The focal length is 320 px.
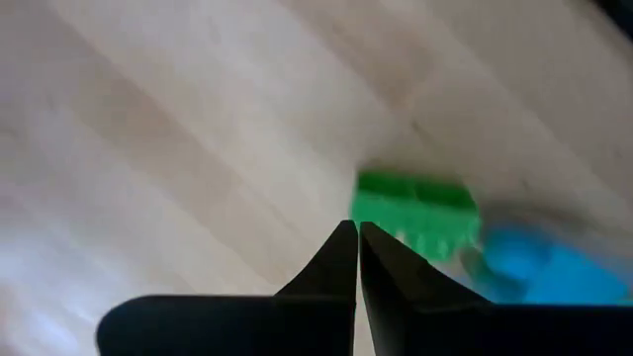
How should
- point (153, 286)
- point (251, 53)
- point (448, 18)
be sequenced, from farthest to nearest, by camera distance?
point (153, 286)
point (251, 53)
point (448, 18)

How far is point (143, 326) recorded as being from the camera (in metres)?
0.036

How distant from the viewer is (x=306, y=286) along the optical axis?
6.3cm

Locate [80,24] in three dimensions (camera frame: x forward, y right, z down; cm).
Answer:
(19.2, -14.5, -9.5)

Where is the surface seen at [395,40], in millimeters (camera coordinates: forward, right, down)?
(163, 39, -72)

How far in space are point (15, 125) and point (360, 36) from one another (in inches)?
9.46

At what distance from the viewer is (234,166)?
198 mm

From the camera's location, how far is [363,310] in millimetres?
209

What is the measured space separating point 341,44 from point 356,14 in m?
0.016

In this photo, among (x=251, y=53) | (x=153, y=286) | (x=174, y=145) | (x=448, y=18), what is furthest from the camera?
(x=153, y=286)

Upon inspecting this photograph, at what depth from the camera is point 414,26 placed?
159mm

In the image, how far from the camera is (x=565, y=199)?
0.168 metres

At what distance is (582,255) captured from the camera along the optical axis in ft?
0.570

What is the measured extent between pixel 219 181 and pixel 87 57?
111 mm

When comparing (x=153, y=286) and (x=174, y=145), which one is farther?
(x=153, y=286)

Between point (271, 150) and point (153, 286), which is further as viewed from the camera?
point (153, 286)

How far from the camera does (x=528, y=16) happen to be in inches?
5.89

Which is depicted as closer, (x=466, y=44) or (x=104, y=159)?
(x=466, y=44)

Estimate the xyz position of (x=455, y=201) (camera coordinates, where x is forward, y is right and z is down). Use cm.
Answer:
(17.1, 7.3, 1.1)

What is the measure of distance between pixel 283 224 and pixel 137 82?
125 mm

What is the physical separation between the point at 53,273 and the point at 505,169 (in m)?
0.329

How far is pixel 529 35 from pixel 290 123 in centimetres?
12.7

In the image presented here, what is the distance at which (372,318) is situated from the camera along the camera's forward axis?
8.5 cm
